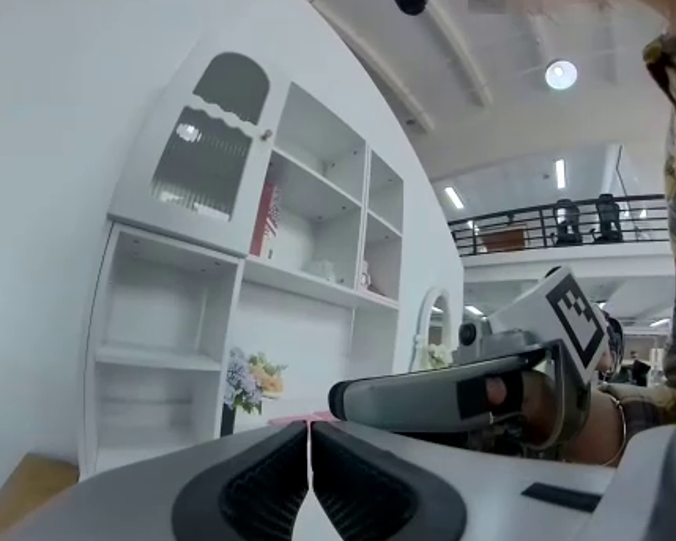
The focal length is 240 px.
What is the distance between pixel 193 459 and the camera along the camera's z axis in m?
0.056

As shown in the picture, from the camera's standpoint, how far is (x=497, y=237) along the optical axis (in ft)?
13.637

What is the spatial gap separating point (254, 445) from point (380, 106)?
210.1cm

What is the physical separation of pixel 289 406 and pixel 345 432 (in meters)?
0.869

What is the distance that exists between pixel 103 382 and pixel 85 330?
0.281 m

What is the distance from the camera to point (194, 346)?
59.5cm

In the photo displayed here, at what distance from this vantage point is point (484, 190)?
4795 millimetres

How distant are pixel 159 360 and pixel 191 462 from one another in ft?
1.404

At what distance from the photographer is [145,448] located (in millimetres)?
341

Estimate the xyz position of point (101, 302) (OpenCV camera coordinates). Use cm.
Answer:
(-40.8, 4.0, 29.3)

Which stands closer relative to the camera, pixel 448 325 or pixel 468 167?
pixel 448 325

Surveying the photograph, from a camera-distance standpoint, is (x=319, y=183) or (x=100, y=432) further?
(x=319, y=183)

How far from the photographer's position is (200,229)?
43.4 cm

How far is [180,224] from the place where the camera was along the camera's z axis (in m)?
0.405

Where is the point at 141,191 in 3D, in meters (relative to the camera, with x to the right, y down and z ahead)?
(-0.361, -0.163, 0.355)

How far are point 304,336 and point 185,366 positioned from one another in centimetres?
55.4

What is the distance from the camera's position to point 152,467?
0.047 m

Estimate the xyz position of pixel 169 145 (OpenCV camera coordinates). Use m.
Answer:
(-0.336, -0.274, 0.402)

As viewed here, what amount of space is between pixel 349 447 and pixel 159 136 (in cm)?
59.6

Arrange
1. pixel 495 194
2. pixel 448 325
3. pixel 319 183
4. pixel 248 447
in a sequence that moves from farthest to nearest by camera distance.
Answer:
1. pixel 495 194
2. pixel 448 325
3. pixel 319 183
4. pixel 248 447

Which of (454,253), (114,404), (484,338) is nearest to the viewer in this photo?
(484,338)

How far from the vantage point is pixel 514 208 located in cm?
451.8

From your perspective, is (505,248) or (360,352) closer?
(360,352)
